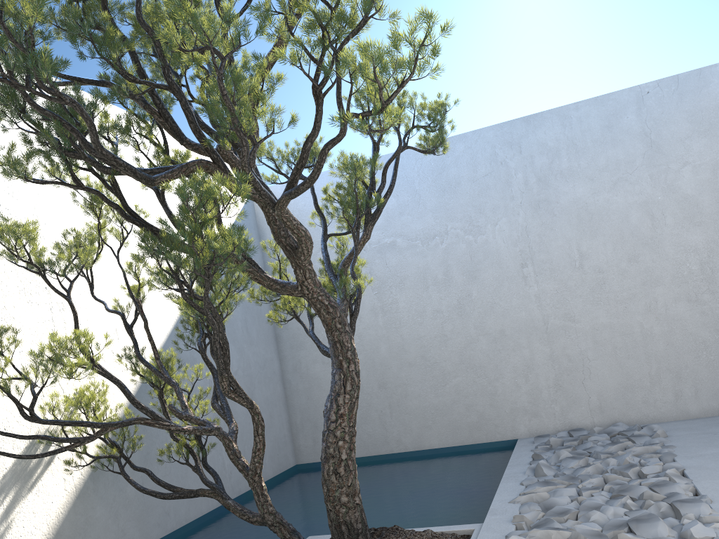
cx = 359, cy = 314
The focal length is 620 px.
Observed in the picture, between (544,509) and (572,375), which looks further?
(572,375)

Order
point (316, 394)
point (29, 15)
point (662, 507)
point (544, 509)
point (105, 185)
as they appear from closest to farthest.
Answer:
point (29, 15), point (105, 185), point (662, 507), point (544, 509), point (316, 394)

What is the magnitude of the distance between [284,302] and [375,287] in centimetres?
208

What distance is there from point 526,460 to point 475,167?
260cm

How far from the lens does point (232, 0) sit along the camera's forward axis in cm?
260

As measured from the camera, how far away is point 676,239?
16.5ft

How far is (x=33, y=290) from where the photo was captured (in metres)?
3.45

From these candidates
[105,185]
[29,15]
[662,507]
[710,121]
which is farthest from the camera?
[710,121]

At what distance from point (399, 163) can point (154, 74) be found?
9.52ft

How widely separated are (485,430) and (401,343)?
1.08 m

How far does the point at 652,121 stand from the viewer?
16.7 feet

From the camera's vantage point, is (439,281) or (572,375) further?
(439,281)

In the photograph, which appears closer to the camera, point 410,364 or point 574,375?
point 574,375

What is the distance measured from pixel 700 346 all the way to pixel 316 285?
360cm

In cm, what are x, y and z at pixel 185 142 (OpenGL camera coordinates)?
(-74, 74, -265)

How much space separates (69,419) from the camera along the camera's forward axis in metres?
3.28

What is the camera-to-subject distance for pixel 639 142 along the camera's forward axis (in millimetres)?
5106

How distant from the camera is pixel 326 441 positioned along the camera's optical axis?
8.97ft

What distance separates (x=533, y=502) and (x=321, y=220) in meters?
1.91

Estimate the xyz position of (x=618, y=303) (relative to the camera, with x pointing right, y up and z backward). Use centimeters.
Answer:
(215, 9, -515)

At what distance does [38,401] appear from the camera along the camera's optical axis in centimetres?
335

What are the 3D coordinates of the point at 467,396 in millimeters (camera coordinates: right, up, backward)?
(969, -736, -5548)

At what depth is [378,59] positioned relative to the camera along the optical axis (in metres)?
1.63
